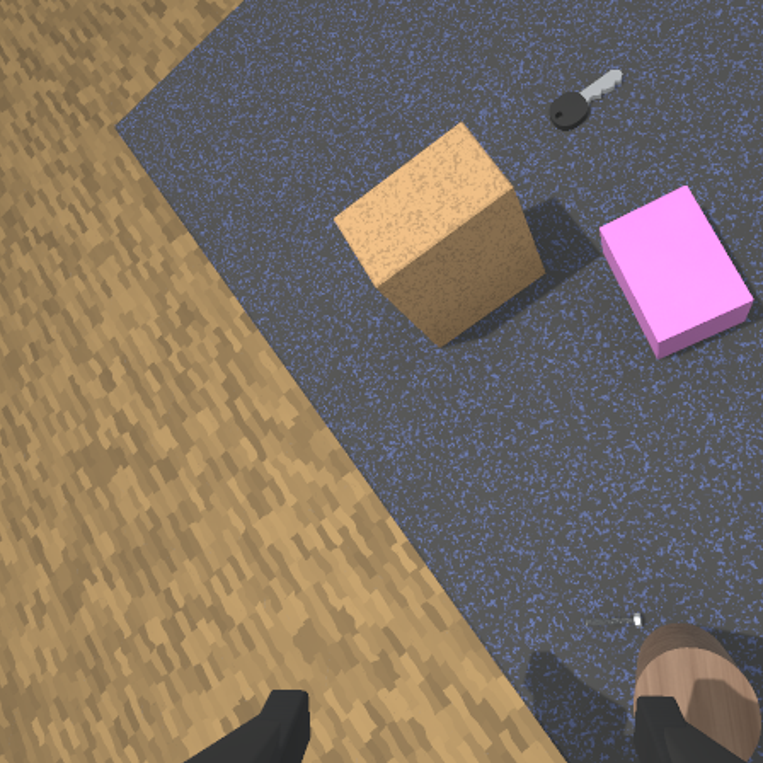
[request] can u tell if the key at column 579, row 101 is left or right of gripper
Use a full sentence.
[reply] In the photo, the key at column 579, row 101 is found to the right of the gripper.
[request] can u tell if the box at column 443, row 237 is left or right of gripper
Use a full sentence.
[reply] In the photo, the box at column 443, row 237 is found to the left of the gripper.
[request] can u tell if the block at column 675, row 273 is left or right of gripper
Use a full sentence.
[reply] In the photo, the block at column 675, row 273 is found to the right of the gripper.
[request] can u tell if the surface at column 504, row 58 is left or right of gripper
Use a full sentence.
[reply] In the photo, the surface at column 504, row 58 is found to the right of the gripper.
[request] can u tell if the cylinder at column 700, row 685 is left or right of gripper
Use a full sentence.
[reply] In the photo, the cylinder at column 700, row 685 is found to the right of the gripper.
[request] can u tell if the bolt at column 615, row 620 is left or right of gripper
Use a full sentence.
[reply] In the photo, the bolt at column 615, row 620 is found to the right of the gripper.
